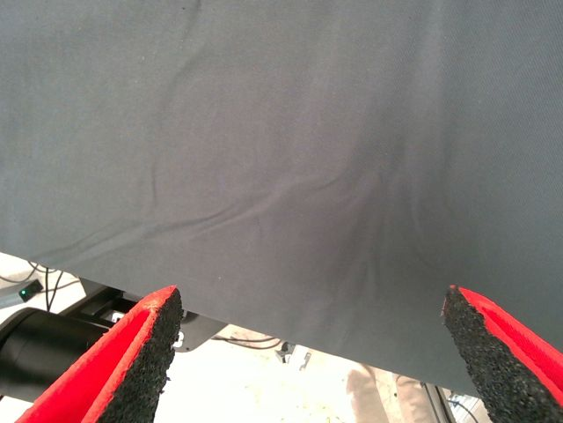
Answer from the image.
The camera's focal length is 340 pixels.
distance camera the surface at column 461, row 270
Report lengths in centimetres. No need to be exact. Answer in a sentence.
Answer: Looking through the camera, the surface at column 461, row 270 is about 24 cm away.
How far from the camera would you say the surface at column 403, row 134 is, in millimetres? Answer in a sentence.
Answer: The camera sees the surface at column 403, row 134 at a depth of 210 mm.
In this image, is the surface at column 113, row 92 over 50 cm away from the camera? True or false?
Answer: False.
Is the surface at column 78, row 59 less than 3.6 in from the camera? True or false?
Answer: False.
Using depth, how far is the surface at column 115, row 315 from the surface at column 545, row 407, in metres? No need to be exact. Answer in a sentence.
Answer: The actual distance between the surface at column 115, row 315 and the surface at column 545, row 407 is close to 0.89 m.
